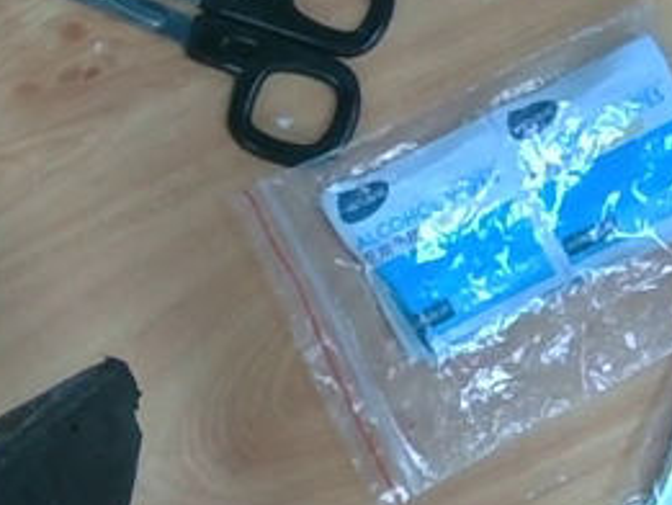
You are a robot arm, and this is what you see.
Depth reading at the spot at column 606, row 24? 30.0 centimetres.
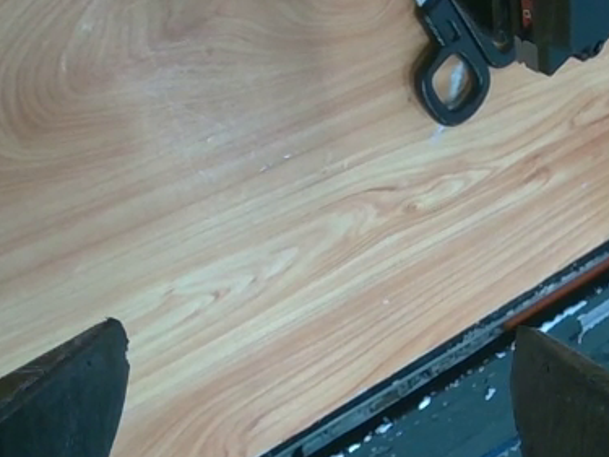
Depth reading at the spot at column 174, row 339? 25.4 centimetres.
